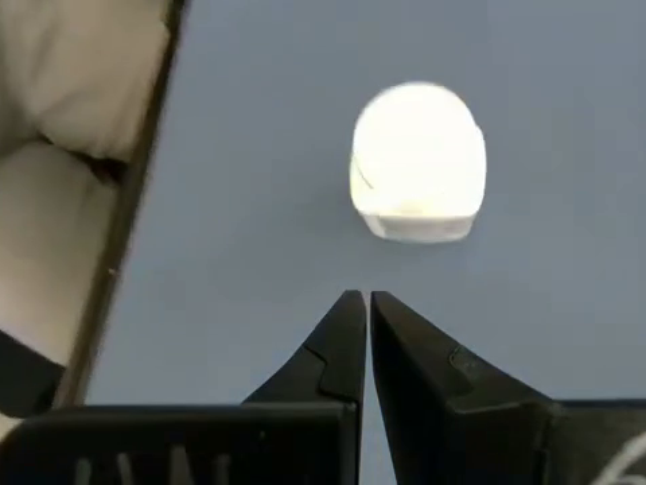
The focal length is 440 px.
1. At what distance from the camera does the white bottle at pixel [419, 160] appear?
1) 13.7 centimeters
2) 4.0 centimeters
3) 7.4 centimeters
1
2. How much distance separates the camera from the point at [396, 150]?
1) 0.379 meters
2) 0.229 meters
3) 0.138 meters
3
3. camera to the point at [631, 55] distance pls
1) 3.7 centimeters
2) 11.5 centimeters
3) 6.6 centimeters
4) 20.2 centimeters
4
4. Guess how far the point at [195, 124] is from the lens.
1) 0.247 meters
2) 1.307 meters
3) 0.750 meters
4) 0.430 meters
1
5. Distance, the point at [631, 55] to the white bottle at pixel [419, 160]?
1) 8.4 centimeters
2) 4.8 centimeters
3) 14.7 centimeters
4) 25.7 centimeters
3
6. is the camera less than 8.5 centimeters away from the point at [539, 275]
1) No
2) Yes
1
